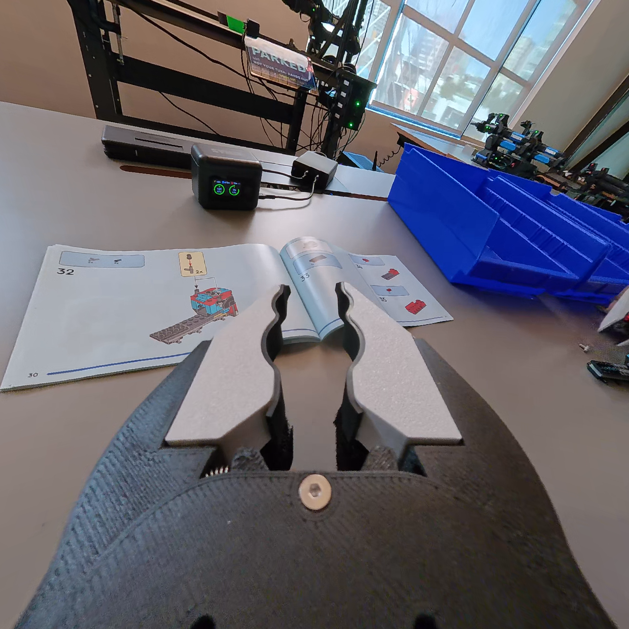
Work out which of the lit screen located at [226, 183] and the open instruction booklet located at [136, 306] is closer to the camera. open instruction booklet
What's the depth to pixel [181, 260] in centimetres? Just the number. 24.7
If I drew a straight line from the open instruction booklet located at [136, 306] to the lit screen located at [226, 183], how long would it be in centimetres? Just the number. 18.9
Given pixel [513, 280] and pixel [142, 513], return the one farther from the camera. pixel [513, 280]
Which sits in front relative to the camera, pixel [393, 78] or pixel [17, 545]? pixel [17, 545]
How far does pixel [625, 371] lie from the point of view of this shot in centimetres? Just the number. 31.5
Report the point-to-point distance between pixel [17, 545] and pixel [513, 280]. Give it in centimetres. Just the number. 49.3
